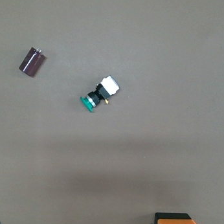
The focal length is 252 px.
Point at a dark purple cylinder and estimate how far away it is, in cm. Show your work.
Location: (32, 61)
Edge pixels: (25, 73), (39, 51)
Apparent span = √((39 - 25)² + (73 - 51)²) = 26 px
Actual span ≈ 5.3 cm
Distance = focal length × actual span / apparent span = 252 × 5.3 / 26 = 51.4 cm
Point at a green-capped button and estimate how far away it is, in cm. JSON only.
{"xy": [99, 95], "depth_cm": 50.7}
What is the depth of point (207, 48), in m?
0.509
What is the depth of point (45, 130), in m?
0.543
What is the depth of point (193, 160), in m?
0.547
